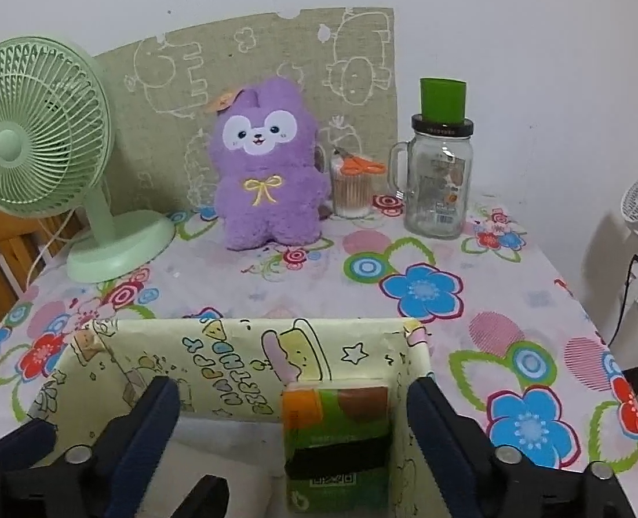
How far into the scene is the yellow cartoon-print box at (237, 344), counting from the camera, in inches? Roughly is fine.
7
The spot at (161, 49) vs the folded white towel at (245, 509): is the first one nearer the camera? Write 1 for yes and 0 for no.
0
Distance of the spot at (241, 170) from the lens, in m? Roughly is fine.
0.40
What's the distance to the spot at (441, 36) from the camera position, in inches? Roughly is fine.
16
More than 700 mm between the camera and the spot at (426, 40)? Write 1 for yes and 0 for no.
0
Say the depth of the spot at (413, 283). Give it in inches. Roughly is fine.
14
